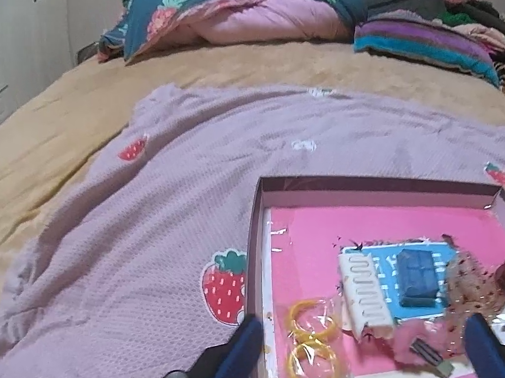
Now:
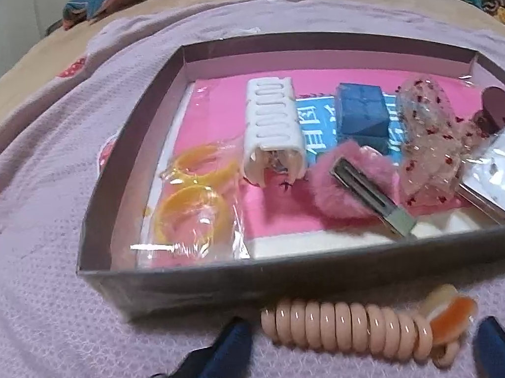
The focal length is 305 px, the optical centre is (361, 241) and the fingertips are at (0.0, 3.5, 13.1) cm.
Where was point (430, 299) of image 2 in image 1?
out of view
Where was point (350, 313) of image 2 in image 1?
out of view
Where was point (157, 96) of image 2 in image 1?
[254, 241]
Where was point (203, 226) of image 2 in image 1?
[326, 375]
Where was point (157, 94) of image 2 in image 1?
[254, 239]
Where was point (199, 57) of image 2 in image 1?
[274, 188]
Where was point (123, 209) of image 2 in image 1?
[259, 355]
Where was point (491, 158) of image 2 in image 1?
[504, 321]
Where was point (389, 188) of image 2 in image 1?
[440, 349]
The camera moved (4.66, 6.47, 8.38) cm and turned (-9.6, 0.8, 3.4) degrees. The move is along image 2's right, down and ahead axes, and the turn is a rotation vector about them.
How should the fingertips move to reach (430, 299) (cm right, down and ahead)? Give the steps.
Match in image 1: out of view, so can't triangulate
Depth by eye ≈ 12.3 cm
Right of the camera = (x - centre x) * depth / focal length = (430 - 361) * 12.3 / 305 = 2.8 cm
Down from the camera = (y - centre y) * depth / focal length = (299 - 241) * 12.3 / 305 = 2.3 cm
Offset = (right, down, depth) - fingertips = (2.8, 2.3, 12.3) - (0.0, 3.5, 13.1) = (2.8, -1.2, -0.8) cm
Is that point where the fingertips would close? maybe
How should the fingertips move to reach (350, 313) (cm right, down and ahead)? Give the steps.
Match in image 1: out of view, so can't triangulate
Depth by eye ≈ 10.7 cm
Right of the camera = (x - centre x) * depth / focal length = (350 - 361) * 10.7 / 305 = -0.4 cm
Down from the camera = (y - centre y) * depth / focal length = (313 - 241) * 10.7 / 305 = 2.5 cm
Offset = (right, down, depth) - fingertips = (-0.4, 2.5, 10.7) - (0.0, 3.5, 13.1) = (-0.4, -1.0, -2.4) cm
Is that point where the fingertips would close? maybe
